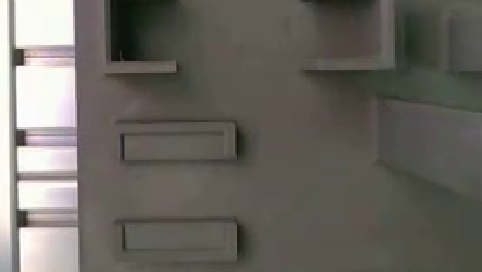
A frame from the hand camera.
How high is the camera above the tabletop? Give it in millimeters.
337
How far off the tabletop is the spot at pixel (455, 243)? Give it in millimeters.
0
